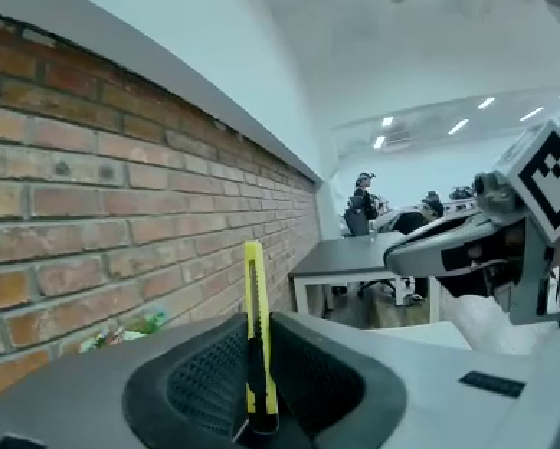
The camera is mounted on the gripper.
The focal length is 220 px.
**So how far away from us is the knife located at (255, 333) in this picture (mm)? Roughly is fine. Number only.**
107

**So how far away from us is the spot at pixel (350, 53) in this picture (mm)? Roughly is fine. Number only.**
2350

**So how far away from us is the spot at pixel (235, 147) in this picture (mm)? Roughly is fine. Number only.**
857

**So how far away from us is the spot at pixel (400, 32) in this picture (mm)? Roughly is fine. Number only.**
2056

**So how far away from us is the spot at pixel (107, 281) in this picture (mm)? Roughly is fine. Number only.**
318

